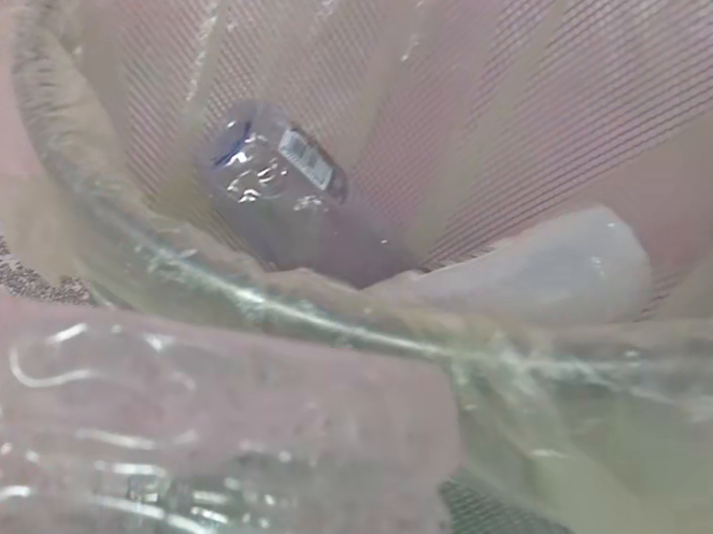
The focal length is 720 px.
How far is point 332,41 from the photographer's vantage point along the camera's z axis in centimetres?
35.9

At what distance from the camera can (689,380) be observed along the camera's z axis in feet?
0.491

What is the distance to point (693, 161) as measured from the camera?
0.326m

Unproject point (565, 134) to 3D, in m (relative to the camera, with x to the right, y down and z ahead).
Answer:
(0.084, -0.051, 0.366)

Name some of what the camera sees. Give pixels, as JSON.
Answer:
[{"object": "clear bottle", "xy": [277, 186]}]

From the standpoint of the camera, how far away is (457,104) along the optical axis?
37.8cm

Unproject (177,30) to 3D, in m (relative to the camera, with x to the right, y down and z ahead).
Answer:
(-0.077, -0.093, 0.312)

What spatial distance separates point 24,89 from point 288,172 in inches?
6.45

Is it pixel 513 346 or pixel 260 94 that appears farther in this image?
pixel 260 94

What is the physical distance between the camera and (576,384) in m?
0.145

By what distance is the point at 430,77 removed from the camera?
1.221ft

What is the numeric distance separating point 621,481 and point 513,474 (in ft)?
0.066

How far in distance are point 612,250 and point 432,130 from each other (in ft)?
0.332

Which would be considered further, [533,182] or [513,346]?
[533,182]

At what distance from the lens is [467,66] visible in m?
0.369

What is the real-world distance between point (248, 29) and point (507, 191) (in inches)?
5.67

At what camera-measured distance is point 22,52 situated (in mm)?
201
